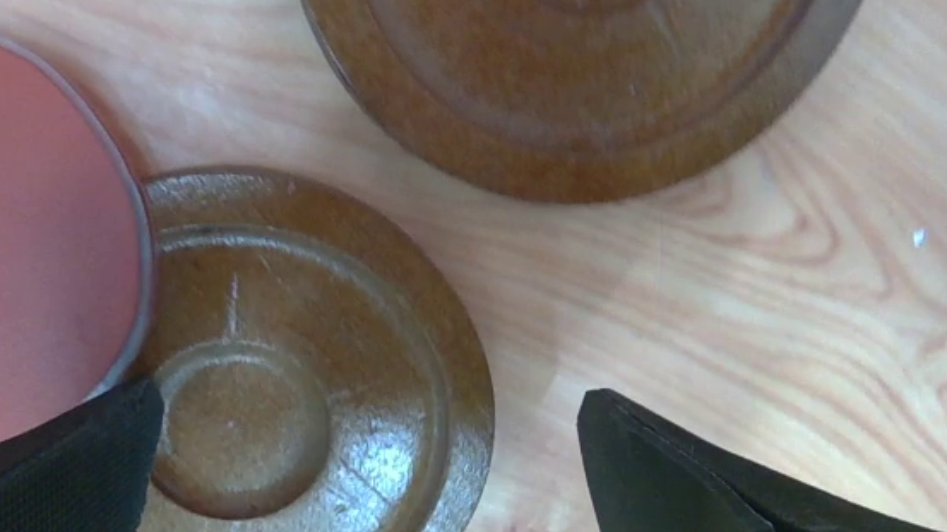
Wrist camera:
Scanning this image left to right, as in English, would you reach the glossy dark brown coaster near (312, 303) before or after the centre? before
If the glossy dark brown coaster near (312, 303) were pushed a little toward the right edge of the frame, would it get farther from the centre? no
